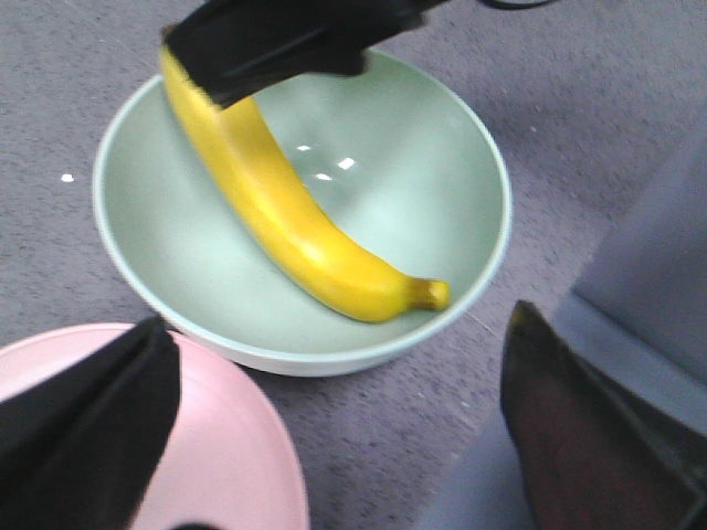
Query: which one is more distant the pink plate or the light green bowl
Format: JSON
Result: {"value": "light green bowl"}
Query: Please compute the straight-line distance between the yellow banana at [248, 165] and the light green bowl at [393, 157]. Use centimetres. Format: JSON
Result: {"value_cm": 9.7}
